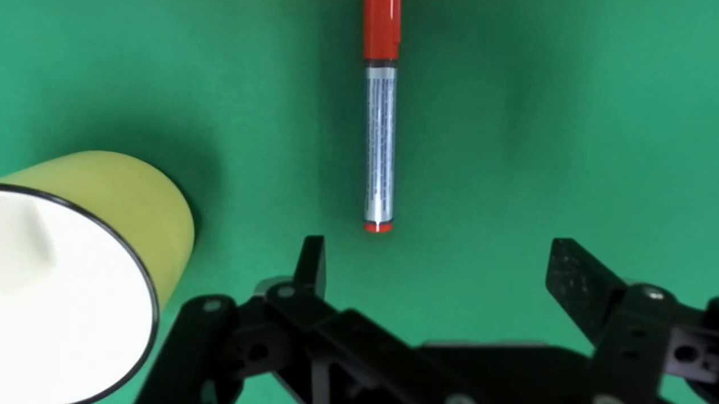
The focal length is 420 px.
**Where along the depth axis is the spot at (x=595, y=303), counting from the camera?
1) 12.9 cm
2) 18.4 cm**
1)

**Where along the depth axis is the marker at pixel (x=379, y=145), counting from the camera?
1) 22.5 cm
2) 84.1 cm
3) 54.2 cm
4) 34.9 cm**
1)

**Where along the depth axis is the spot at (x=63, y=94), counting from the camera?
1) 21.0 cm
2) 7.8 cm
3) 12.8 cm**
1)

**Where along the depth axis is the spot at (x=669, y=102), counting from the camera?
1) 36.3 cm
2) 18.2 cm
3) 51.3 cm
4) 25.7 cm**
4)

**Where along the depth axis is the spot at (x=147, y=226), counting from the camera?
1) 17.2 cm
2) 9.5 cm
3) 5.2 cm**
1)

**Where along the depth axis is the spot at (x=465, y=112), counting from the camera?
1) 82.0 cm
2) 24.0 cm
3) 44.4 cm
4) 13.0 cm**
2)

